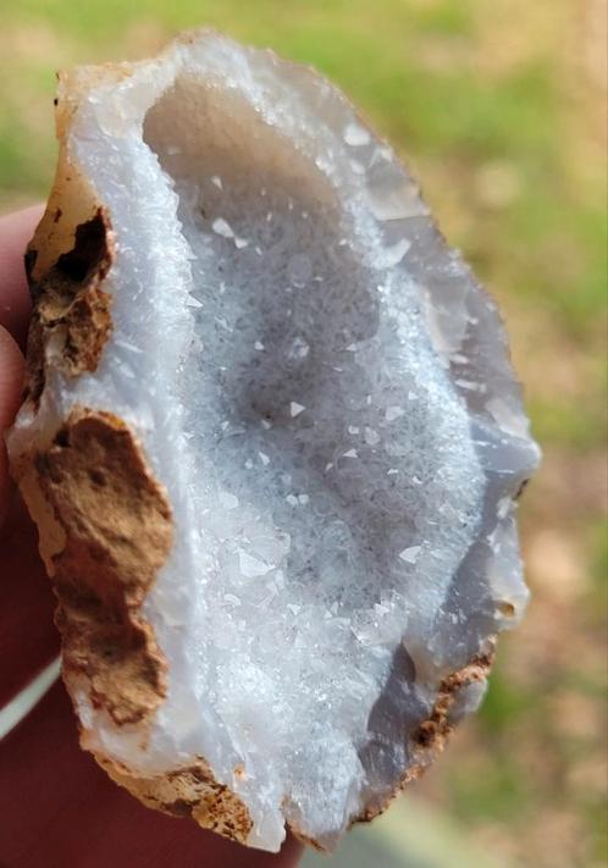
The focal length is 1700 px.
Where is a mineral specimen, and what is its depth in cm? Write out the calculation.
Position in the image: (259, 447)
Opposite edges: (204, 32), (320, 844)
Size in pixels = sqrt((320 - 204)^2 + (844 - 32)^2) = 820 px
True size: about 7.7 cm
Distance from the camera = focal length * true size / size in pixels = 1700 * 7.7 / 820 = 16.0 cm
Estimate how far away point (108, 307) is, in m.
0.145
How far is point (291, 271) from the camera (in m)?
0.163
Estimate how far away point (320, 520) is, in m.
0.163
